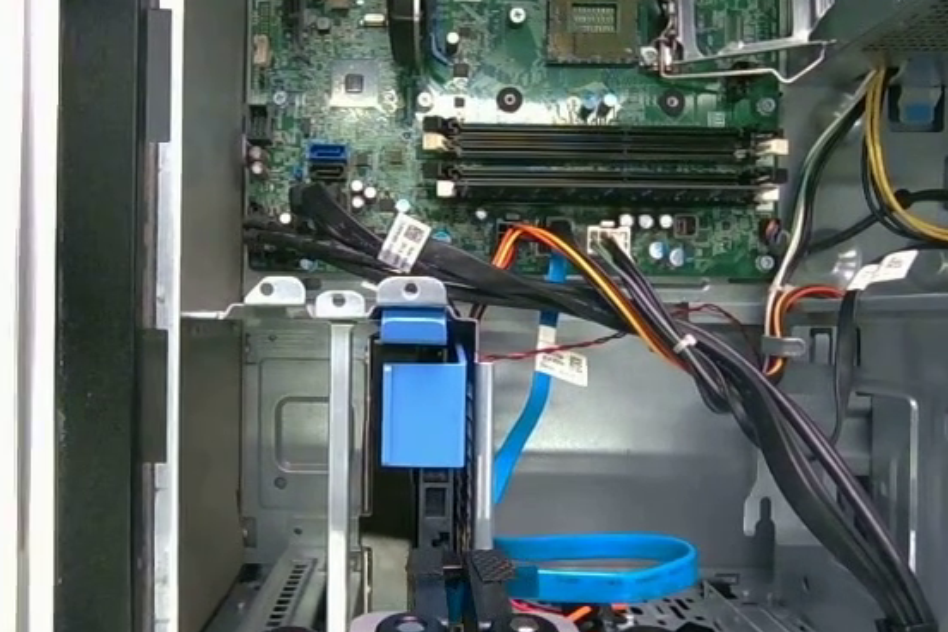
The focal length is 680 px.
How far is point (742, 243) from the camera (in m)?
0.313
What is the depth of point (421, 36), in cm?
27.6
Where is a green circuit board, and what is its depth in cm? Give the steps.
Location: (565, 52)
Edge pixels: (251, 80), (778, 90)
Span in pixels = sqrt((778 - 251)^2 + (90 - 80)^2) = 527 px
Physical span ≈ 24.3 cm
Depth = focal length * physical span / span in pixels = 680 * 24.3 / 527 = 31.4 cm
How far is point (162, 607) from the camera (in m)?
0.163
